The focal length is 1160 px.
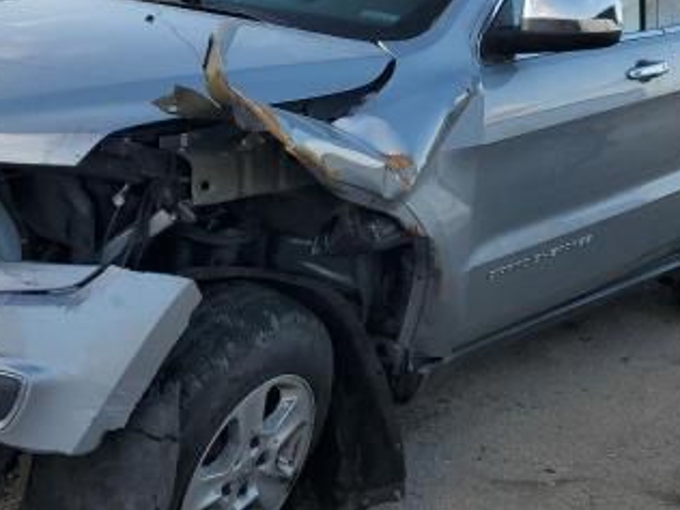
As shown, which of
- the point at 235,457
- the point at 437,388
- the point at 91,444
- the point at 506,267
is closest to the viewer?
the point at 91,444

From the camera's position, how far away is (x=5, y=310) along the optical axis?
2390 mm

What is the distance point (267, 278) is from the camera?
3015 mm

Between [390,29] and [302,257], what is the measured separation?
2.42 feet

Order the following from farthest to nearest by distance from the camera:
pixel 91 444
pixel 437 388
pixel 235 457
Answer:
pixel 437 388, pixel 235 457, pixel 91 444

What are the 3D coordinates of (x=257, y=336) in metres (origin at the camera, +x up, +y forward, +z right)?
(-0.20, 2.92, -0.21)

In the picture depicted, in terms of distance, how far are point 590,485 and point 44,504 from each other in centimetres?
200

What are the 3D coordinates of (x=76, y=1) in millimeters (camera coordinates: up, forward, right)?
(798, 3581, -829)

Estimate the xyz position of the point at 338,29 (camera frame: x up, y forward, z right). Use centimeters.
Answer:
(68, 344, 0)

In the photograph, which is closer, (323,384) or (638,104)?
(323,384)

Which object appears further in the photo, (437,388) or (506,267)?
(437,388)

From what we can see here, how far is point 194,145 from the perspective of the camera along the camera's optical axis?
2786mm

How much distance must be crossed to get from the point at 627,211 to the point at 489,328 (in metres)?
0.91

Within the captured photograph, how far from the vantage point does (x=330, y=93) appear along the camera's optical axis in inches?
121

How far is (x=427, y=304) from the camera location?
136 inches

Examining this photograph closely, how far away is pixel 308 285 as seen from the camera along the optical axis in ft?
10.2

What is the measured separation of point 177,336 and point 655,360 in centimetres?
316

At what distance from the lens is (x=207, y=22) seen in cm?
335

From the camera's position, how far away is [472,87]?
11.3 ft

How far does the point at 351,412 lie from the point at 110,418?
1.02 metres

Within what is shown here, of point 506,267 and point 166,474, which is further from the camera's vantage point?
point 506,267

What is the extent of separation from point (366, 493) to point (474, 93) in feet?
3.98

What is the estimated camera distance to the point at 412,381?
11.7 feet
